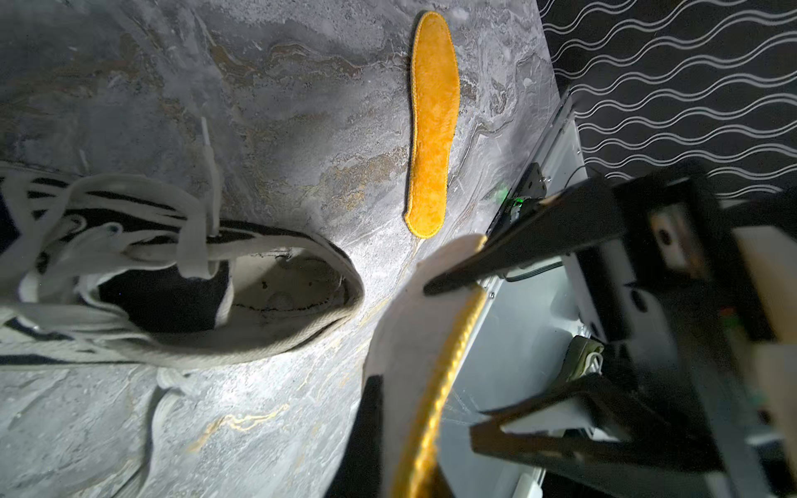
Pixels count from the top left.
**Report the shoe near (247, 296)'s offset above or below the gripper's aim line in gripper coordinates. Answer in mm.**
39 down

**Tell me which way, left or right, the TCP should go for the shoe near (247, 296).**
left

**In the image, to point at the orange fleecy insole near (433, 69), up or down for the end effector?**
up

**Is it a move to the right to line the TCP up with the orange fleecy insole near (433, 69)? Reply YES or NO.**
YES

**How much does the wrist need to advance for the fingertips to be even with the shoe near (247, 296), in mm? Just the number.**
99

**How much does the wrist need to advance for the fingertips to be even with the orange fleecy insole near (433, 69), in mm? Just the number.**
291

